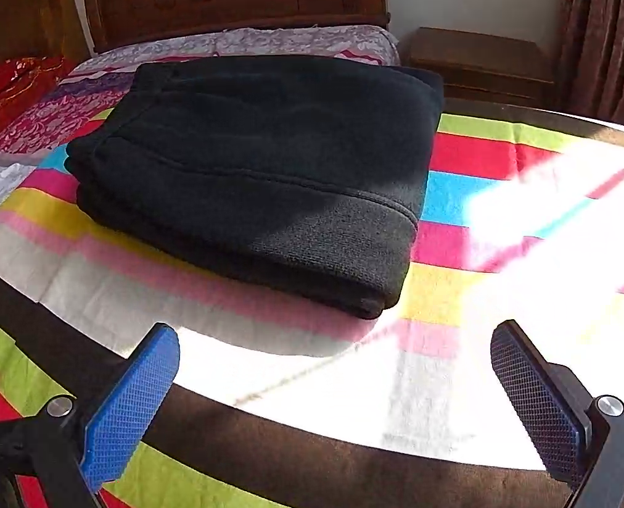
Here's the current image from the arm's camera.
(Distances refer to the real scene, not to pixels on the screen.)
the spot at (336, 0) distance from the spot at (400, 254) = 1.283 m
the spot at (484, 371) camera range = 0.192 m
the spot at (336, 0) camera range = 1.128 m
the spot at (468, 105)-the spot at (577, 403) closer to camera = the spot at (577, 403)
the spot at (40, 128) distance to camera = 1.002 m
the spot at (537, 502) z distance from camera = 0.137 m
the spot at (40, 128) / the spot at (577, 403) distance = 1.438 m
